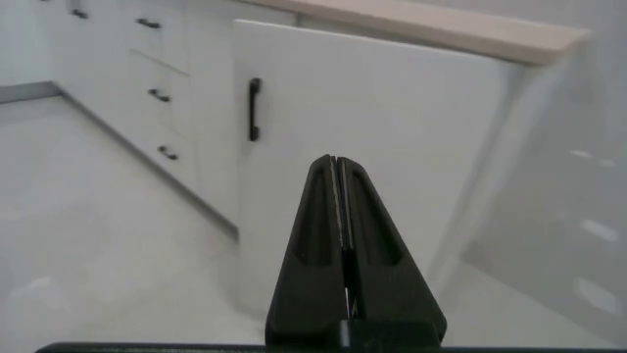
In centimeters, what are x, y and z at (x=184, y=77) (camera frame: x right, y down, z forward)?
(-36.8, -29.3, 93.9)

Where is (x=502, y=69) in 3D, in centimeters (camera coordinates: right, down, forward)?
(25.2, -14.1, 41.0)

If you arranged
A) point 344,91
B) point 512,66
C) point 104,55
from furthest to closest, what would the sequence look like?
point 104,55, point 344,91, point 512,66

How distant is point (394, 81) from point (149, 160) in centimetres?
146.4

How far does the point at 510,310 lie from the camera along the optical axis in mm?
1031

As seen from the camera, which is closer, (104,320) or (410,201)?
(410,201)

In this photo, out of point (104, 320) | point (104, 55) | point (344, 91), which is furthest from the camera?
point (104, 55)

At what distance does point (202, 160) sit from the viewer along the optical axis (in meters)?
1.051

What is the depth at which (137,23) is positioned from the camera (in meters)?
1.011

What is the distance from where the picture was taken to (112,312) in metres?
0.892

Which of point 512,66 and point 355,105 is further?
point 355,105

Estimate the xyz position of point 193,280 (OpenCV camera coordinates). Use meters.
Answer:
(-0.368, 0.331, 1.012)

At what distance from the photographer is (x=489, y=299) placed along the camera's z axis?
1.058 meters

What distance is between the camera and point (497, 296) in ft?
3.510

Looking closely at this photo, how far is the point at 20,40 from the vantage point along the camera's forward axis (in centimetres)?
175.7

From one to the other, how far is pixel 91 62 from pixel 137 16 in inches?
24.79

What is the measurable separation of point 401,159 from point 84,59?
162.0 centimetres

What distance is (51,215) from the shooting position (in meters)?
1.204

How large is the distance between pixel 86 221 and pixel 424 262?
1.217m

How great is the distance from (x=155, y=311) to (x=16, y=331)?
0.323 metres

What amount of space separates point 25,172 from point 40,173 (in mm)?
62

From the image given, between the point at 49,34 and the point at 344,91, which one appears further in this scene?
the point at 49,34

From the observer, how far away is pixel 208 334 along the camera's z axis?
86.5 centimetres
